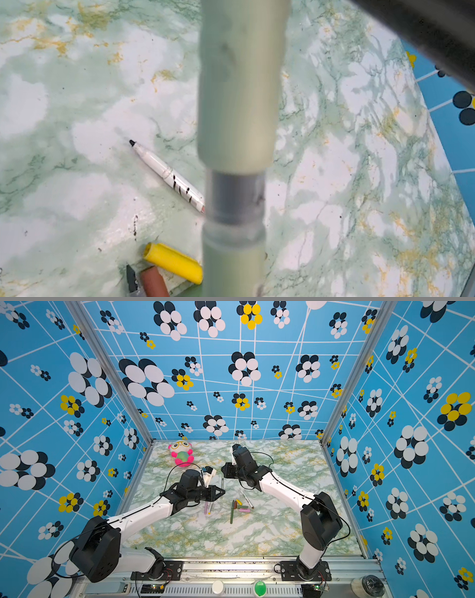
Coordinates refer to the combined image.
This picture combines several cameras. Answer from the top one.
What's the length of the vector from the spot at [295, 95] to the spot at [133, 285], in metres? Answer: approx. 0.243 metres
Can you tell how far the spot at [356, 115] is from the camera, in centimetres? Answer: approx. 44.1 centimetres
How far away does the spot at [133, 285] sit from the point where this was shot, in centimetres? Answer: approx. 20.3 centimetres
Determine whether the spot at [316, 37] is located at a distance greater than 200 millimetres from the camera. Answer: yes
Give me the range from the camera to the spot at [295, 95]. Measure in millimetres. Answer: approx. 373 millimetres
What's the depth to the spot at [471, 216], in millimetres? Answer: approx. 599 millimetres
